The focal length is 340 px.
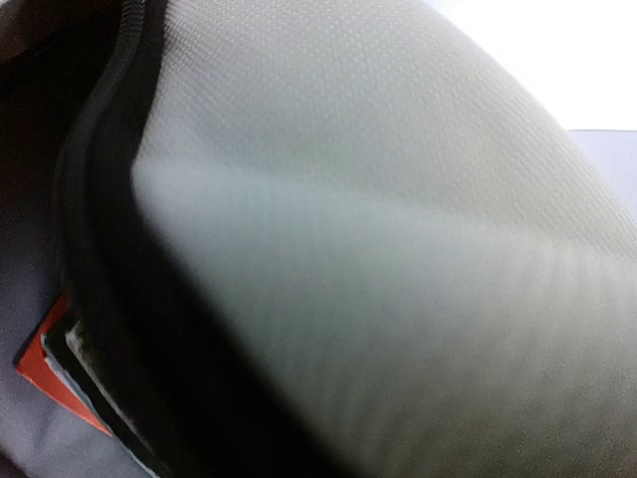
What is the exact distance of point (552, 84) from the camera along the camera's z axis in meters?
0.395

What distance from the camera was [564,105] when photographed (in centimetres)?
43.5
